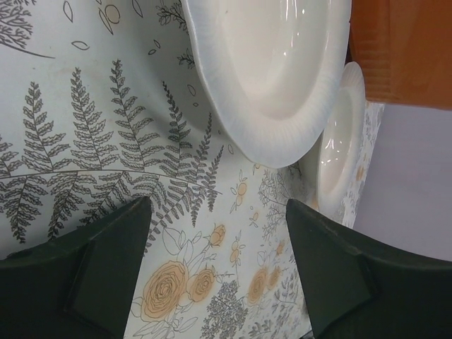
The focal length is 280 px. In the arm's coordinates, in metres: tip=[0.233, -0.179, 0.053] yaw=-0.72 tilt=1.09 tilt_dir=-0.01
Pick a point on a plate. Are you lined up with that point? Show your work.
Plate: at (270, 56)
Going straight down, the gripper lands at: (171, 192)
Error right in the image ≈ 0.106 m
Error up in the image ≈ 0.089 m
Image right, in the arm's axes = (cos(yaw), sin(yaw)) = (cos(-0.72), sin(-0.72)) = (0.752, -0.659)
Image up, in the arm's axes = (-sin(yaw), cos(yaw)) = (0.659, 0.752)
Move = error right · image right + error up · image up = 0.106 · (0.752, -0.659) + 0.089 · (0.659, 0.752) = (0.138, -0.003) m
Target = tip + move = (0.233, -0.179) + (0.138, -0.003) = (0.371, -0.182) m
Distance to move = √(0.138² + (-0.003)²) = 0.138 m
Lined up (within 0.02 m)? 0.138 ≥ 0.02, so no
